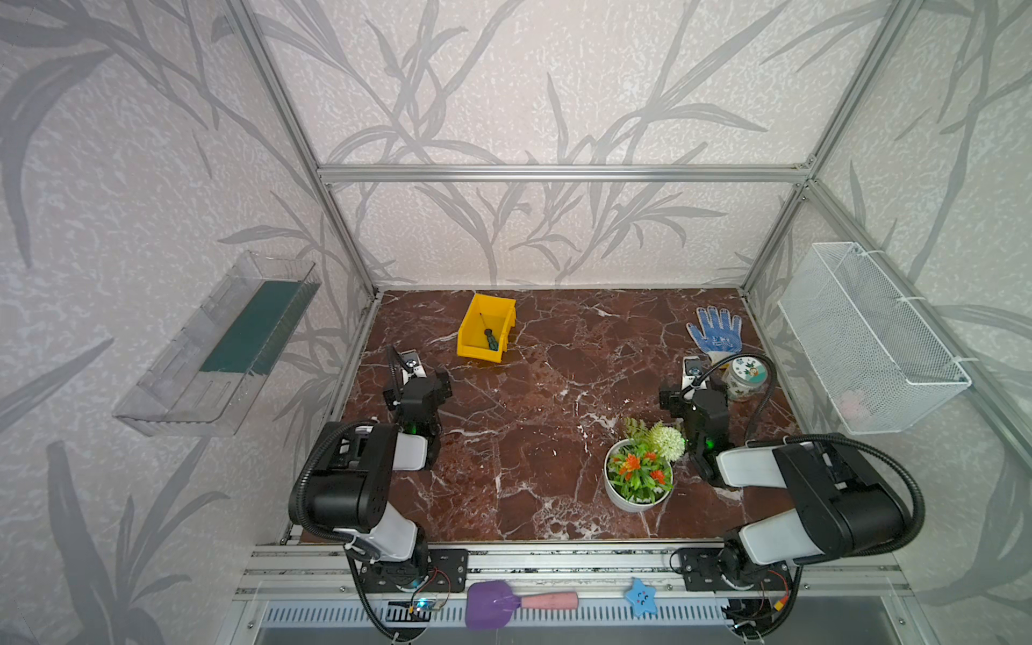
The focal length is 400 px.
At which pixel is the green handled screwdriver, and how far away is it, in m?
(493, 343), 1.069 m
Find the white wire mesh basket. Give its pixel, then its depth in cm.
(885, 368), 63.8 cm
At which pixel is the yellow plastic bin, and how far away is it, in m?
(484, 313), 1.169 m
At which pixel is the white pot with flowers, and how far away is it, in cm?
(638, 468), 69.0 cm
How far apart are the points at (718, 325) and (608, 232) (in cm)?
41.5
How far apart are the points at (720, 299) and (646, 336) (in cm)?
29.1
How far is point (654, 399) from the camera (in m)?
1.00
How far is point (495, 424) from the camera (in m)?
0.95
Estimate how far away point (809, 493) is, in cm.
46.4
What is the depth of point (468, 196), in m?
1.03
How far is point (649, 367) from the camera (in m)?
1.05
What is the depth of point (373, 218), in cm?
107.9
